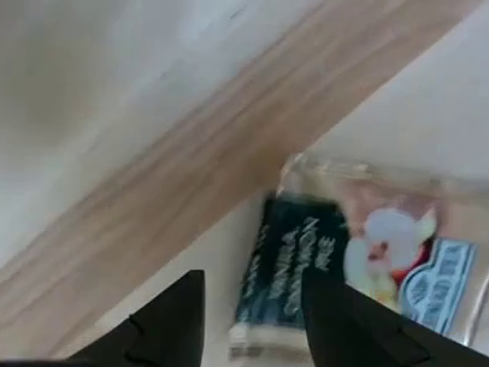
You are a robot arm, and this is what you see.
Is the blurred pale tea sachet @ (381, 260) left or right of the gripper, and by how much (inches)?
right by 1.5 in
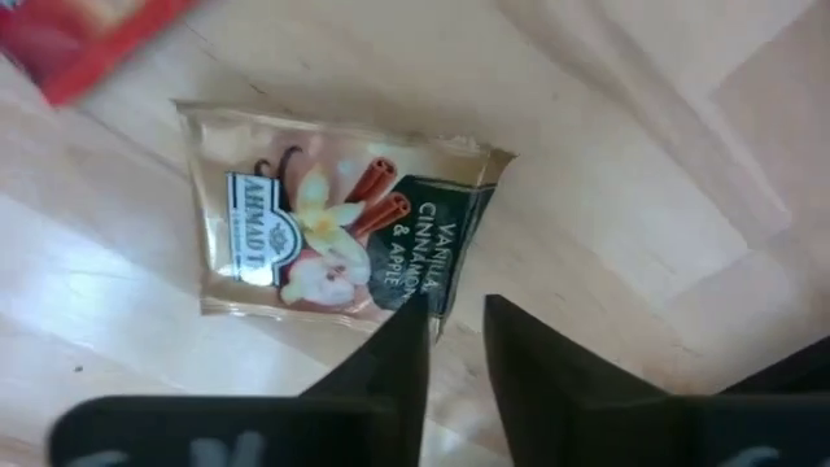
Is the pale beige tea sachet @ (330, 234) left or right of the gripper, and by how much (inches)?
left by 1.3 in
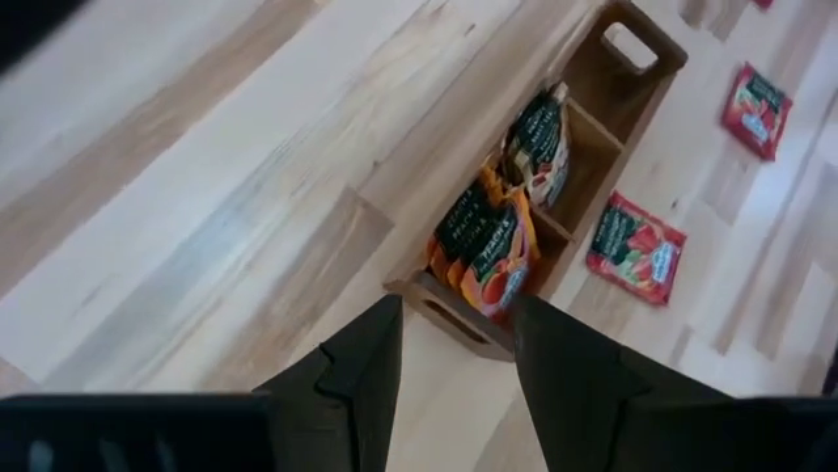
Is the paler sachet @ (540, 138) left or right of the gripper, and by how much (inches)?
right by 2.3 in
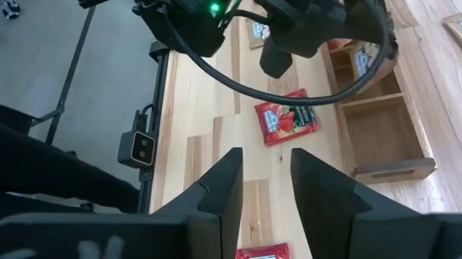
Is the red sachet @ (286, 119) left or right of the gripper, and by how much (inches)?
right by 2.0 in
